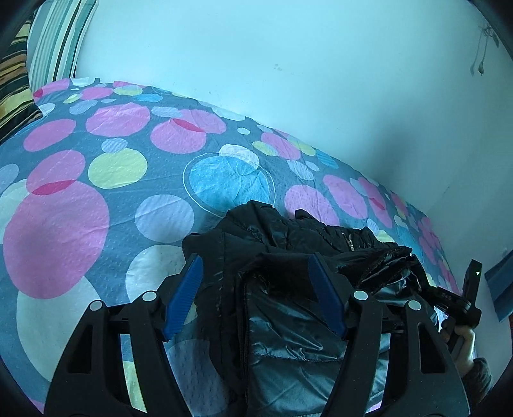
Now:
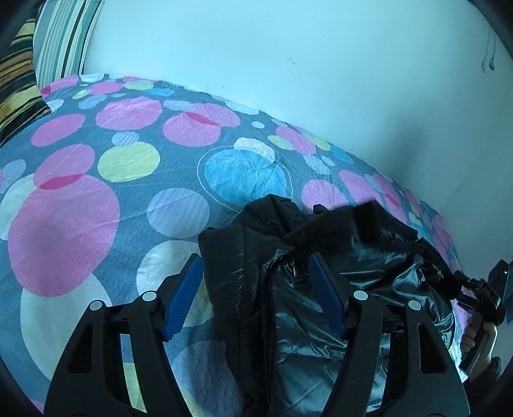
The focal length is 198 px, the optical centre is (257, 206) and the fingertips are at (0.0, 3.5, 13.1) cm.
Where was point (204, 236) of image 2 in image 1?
[188, 241]
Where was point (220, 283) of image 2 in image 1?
[202, 284]
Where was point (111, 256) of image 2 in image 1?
[102, 259]
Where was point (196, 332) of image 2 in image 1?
[182, 331]
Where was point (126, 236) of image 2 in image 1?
[115, 241]
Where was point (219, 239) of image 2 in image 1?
[201, 243]
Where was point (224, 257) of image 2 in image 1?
[206, 260]
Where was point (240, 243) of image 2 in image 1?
[221, 247]
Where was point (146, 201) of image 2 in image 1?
[134, 207]
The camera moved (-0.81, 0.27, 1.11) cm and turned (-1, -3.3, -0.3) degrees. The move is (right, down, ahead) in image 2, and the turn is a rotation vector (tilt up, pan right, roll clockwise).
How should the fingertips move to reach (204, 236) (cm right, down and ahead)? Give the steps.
In image 1: (188, 241)
Lens distortion: small
Without the rotation = (188, 241) rotated by (1, 3.3, 0.3) degrees = (201, 237)
Shift in x = 201 − 204 = -3 px, too small to triangulate
Depth ≈ 16.5 cm
Right of the camera ≈ -4.6 cm
Down from the camera ≈ 2.6 cm
Offset = (right, down, depth) − fingertips = (-4.6, 2.6, 16.5) − (0.0, 3.5, 13.1) = (-4.6, -0.9, 3.4) cm
Between the fingers? no
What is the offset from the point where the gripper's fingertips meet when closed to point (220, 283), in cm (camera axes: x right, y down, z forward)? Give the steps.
In image 1: (202, 284)
Lens distortion: small
Without the rotation = (202, 284) rotated by (1, 3.3, 0.3) degrees = (214, 279)
Shift in x = 214 − 220 = -6 px, too small to triangulate
Depth ≈ 13.9 cm
Right of the camera ≈ -2.8 cm
Down from the camera ≈ 5.7 cm
Offset = (right, down, depth) − fingertips = (-2.8, 5.7, 13.9) − (0.0, 3.5, 13.1) = (-2.8, 2.2, 0.8) cm
Between the fingers? no
